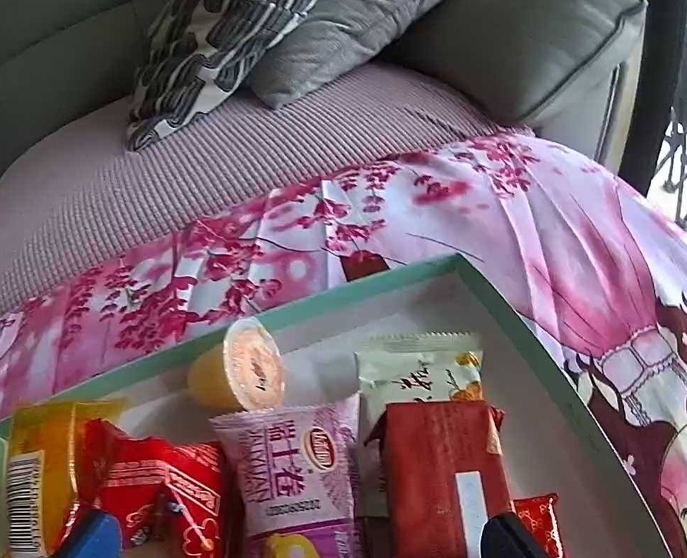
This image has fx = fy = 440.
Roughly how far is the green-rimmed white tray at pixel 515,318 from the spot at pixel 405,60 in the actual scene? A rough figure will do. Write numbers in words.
forty-seven centimetres
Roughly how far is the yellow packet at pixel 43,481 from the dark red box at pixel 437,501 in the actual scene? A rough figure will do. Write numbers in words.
sixteen centimetres
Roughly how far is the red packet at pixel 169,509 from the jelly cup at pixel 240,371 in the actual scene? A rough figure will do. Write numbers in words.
seven centimetres
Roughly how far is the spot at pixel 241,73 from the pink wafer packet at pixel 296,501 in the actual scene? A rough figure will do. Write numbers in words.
forty-six centimetres
